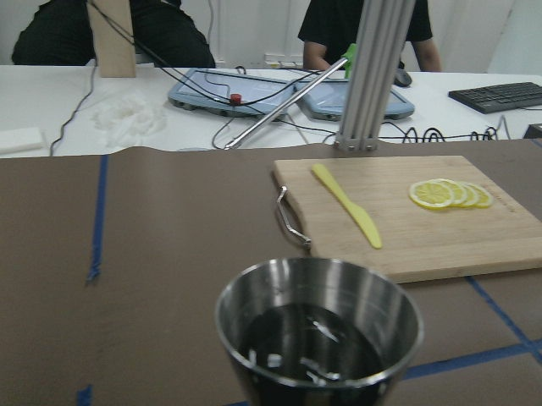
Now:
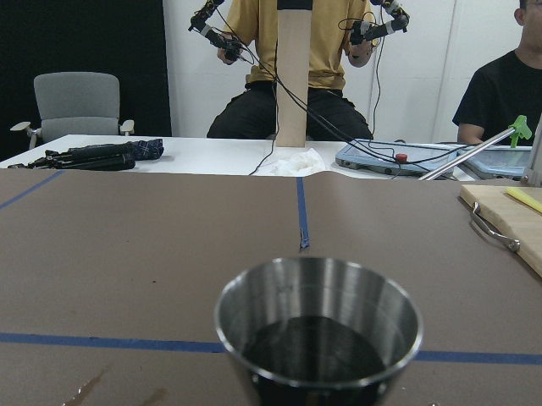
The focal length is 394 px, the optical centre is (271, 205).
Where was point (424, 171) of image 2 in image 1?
[259, 113]
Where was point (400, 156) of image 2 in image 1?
[235, 96]
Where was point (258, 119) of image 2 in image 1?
[79, 35]
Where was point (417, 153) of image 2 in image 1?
[254, 89]
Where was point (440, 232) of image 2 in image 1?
[244, 229]
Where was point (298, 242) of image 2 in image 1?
[86, 269]
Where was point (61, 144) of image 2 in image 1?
out of view
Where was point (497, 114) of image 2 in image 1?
[338, 32]
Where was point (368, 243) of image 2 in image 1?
[167, 258]
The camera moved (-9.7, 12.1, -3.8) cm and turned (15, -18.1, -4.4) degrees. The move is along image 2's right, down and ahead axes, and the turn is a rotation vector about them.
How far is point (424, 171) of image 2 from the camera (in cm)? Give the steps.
Match in image 1: (259, 113)
Lens distortion: small
Corrected for the turn = (259, 113) rotated by (-15, 18.1, 4.4) degrees = (389, 221)
Parallax in y = 221 - 171 = 50 px
Pixels from centre = 221 - 205 = 16 px
Depth = (focal length * move down - pixels from centre * move ahead) / parallax = (394 * 12.1 - 16 * (-3.8)) / 50 = (4767.4 - (-60.8)) / 50 = 4828.2 / 50 = 96.6 cm
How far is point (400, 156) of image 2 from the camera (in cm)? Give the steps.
Match in image 1: (235, 96)
Lens distortion: small
Corrected for the turn = (235, 96) rotated by (-15, 18.1, 4.4) degrees = (365, 204)
Parallax in y = 204 - 156 = 48 px
Pixels from centre = 204 - 205 = -1 px
Depth = (focal length * move down - pixels from centre * move ahead) / parallax = (394 * 12.1 - (-1) * (-3.8)) / 48 = (4767.4 - 3.8) / 48 = 4763.6 / 48 = 99.2 cm
